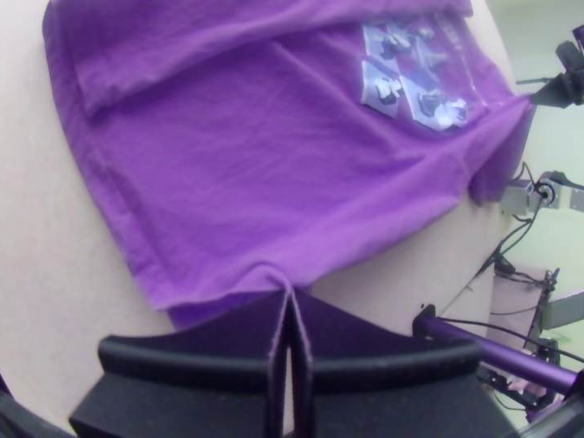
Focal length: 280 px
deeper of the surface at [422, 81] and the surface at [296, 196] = surface at [422, 81]
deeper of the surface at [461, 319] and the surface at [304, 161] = surface at [461, 319]
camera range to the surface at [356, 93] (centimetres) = 24.0
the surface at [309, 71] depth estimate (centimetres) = 21.3
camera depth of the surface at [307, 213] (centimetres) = 22.0
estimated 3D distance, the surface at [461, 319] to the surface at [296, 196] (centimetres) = 39.1
